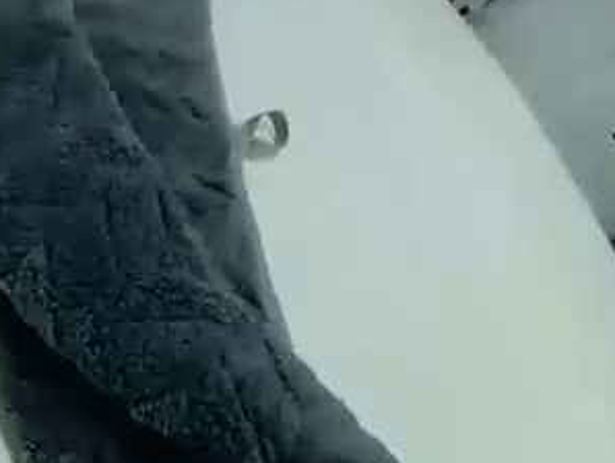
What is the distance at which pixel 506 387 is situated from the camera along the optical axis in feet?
0.75

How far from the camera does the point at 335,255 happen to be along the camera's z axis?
0.21 meters

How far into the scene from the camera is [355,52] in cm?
37.3

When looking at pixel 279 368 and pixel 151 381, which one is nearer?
pixel 151 381

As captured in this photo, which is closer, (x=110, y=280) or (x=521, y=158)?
(x=110, y=280)

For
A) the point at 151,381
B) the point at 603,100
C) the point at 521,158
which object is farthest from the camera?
the point at 603,100

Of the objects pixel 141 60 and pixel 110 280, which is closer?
pixel 110 280

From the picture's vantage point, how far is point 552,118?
2347 millimetres

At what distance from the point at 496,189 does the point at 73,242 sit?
0.39 meters

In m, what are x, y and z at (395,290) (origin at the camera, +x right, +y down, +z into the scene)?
(0.044, 0.030, 0.217)

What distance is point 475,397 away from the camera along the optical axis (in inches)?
8.12

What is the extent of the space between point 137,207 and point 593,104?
275.0 centimetres

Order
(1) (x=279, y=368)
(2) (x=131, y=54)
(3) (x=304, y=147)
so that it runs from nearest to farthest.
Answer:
1. (1) (x=279, y=368)
2. (2) (x=131, y=54)
3. (3) (x=304, y=147)

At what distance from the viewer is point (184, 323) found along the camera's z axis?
11.7 centimetres

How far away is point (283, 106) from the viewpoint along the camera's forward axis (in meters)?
0.25

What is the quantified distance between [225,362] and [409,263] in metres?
0.15

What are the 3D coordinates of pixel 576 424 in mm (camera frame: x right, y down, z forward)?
(199, 140, 258)

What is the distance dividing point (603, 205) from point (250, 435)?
2.65 metres

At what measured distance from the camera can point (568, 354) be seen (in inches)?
12.37

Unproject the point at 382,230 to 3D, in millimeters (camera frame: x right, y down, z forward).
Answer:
(41, -1, 241)

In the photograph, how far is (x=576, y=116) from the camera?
2.23 metres

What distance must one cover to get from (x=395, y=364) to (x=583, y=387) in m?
0.23

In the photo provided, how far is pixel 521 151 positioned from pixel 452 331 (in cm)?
43.4
